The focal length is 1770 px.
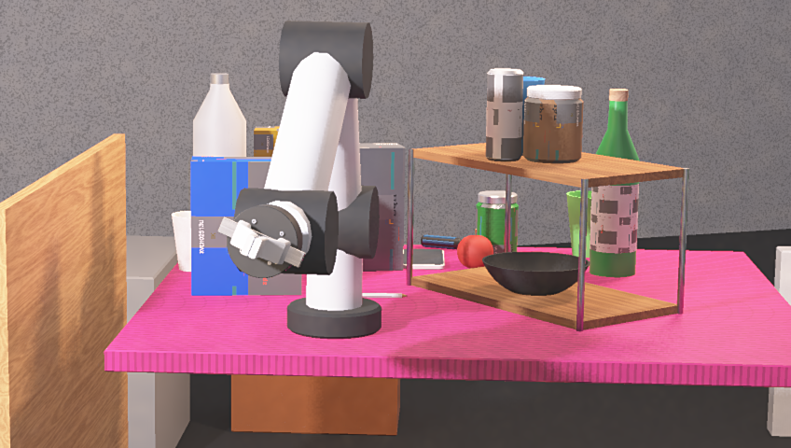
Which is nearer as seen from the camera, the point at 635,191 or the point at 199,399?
the point at 635,191

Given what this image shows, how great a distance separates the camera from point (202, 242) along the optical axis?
266.6 centimetres

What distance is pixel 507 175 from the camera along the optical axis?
2.878m

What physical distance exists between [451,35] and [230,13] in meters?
0.851

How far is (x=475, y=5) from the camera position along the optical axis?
6.508 m

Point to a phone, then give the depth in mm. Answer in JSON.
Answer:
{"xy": [426, 259], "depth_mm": 2951}

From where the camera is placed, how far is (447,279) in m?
2.768

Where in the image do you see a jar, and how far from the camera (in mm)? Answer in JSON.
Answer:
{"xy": [553, 124], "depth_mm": 2590}

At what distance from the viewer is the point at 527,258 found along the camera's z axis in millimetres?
2760

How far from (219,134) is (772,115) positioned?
15.024ft

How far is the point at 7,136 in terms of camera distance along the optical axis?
19.412 ft

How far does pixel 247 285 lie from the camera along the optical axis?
2682mm

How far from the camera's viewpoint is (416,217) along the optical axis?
655.2 cm

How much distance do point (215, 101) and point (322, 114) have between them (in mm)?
726

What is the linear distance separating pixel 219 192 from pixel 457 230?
400.3 cm

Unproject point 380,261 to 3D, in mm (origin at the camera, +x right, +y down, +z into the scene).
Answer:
(-25, 62, 2887)

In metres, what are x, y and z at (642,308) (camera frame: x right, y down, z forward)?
(0.360, 0.123, 2.579)

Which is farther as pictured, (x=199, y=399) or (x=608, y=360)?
(x=199, y=399)
